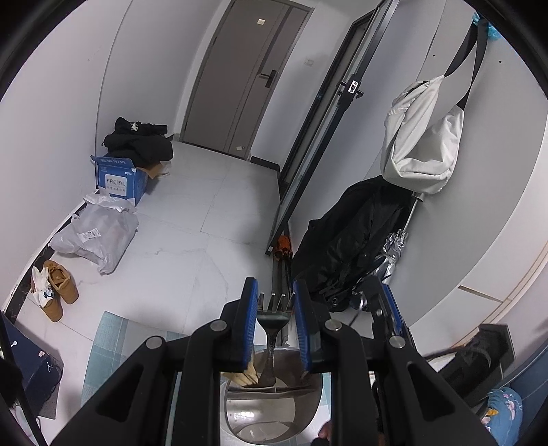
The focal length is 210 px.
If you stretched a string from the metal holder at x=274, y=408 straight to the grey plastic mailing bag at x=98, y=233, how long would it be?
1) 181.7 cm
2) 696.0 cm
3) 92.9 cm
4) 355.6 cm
3

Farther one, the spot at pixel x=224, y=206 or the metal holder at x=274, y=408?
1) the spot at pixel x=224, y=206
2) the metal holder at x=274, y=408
1

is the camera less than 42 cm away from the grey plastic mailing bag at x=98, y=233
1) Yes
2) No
2

